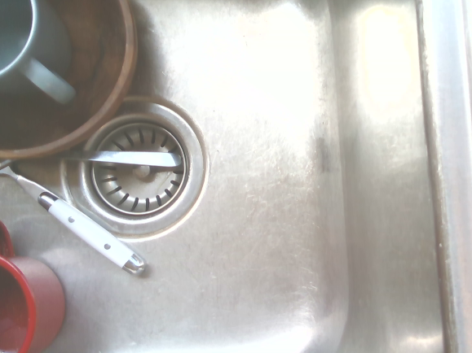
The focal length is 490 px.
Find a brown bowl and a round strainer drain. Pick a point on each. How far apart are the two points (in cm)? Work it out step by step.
Brown bowl: at (106, 41), depth ≈ 40.0 cm
Round strainer drain: at (133, 189), depth ≈ 40.8 cm
Difference in the image plane ≈ 12.2 cm
Depth difference = 40.8 − 40.0 = 0.8 cm
Distance = √(difference in the image plane² + depth difference²) = √(12.2² + 0.8²) = 12.2 cm
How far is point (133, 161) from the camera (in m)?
0.40
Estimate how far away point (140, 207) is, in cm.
40.5
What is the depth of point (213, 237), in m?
0.40
